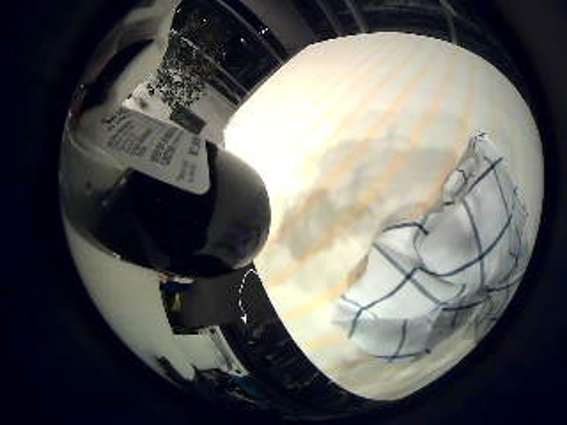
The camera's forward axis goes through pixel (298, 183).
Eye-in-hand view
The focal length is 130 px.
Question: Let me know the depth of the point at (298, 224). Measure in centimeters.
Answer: The point at (298, 224) sits about 21.9 centimeters away.

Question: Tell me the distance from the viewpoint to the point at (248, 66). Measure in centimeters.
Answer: Around 231.8 centimeters.

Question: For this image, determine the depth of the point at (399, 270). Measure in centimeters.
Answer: That's 8.5 centimeters.

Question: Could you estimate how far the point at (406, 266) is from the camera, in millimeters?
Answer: Depth: 84 millimeters.

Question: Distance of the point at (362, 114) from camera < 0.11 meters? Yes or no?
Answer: No.

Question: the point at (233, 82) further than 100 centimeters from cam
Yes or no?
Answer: Yes.

